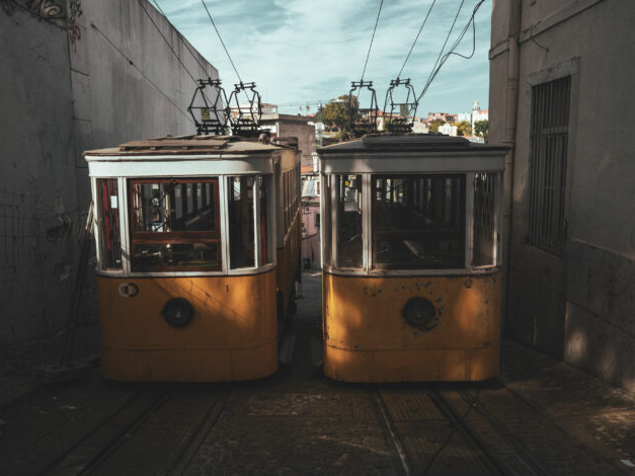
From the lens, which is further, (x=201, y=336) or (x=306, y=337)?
(x=306, y=337)

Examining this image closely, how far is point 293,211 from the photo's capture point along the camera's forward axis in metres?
9.48

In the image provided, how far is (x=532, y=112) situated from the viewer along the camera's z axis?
28.1ft

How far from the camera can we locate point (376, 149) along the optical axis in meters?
5.39

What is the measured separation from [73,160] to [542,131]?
7440 millimetres

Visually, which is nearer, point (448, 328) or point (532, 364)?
point (448, 328)

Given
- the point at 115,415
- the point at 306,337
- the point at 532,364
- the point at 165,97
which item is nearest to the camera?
the point at 115,415

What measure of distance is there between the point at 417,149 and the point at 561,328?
373 centimetres

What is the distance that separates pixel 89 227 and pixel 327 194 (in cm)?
264

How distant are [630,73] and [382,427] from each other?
15.2ft

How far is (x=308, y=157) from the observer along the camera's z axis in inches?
2716

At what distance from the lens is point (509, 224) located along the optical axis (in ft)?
30.5

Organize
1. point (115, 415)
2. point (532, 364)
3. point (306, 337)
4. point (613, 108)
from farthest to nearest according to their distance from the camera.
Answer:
point (306, 337)
point (532, 364)
point (613, 108)
point (115, 415)

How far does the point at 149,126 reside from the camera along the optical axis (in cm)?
1430

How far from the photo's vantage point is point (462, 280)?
18.2 ft

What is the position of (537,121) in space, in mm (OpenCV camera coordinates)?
(3503, -1863, 8420)

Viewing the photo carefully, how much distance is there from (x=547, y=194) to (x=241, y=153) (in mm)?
5014

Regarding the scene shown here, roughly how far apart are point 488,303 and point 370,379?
1495mm

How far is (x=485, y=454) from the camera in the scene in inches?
166

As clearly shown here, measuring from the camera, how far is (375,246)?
5.52 metres

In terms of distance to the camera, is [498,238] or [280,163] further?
[280,163]

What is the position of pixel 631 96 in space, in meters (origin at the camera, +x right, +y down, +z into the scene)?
(3.42, -1.54, 5.74)

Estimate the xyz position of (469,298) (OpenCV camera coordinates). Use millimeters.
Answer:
(1600, 634, 5577)
